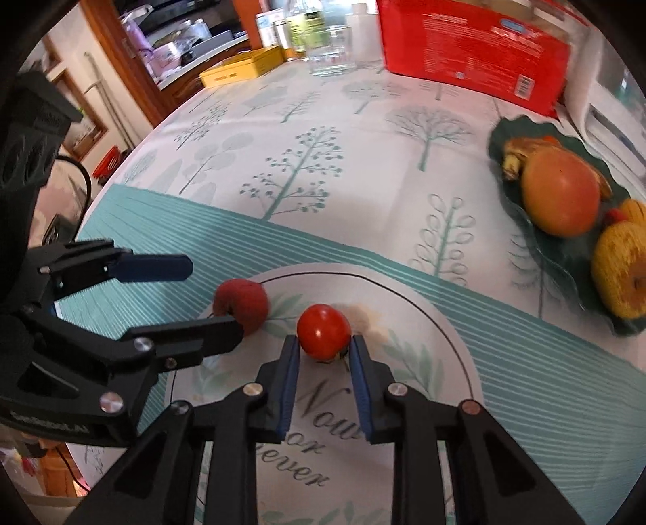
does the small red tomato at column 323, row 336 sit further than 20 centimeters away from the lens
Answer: No
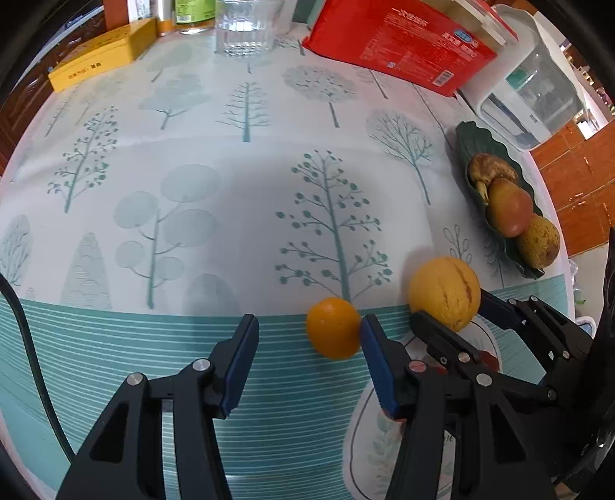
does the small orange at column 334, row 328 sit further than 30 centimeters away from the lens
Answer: No
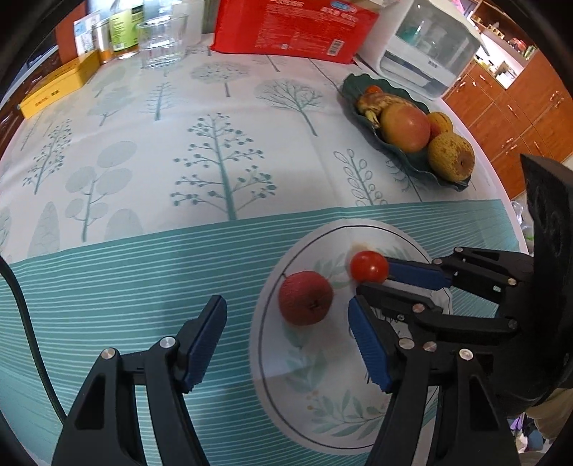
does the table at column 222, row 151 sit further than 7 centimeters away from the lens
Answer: Yes
